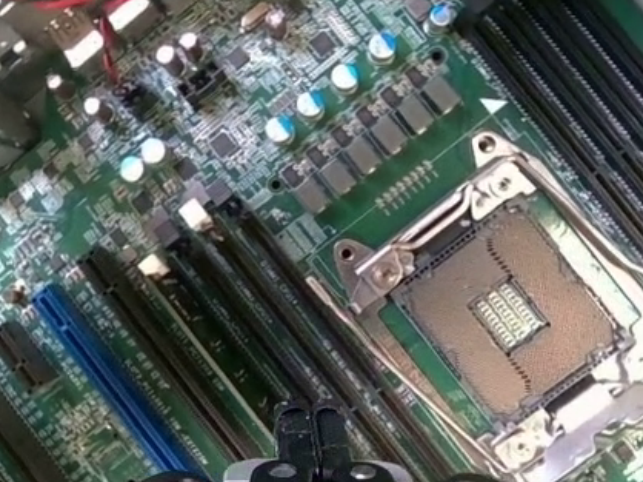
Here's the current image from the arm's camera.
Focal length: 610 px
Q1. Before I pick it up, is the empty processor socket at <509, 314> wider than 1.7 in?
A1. yes

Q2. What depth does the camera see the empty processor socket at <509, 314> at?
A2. 19.3 cm

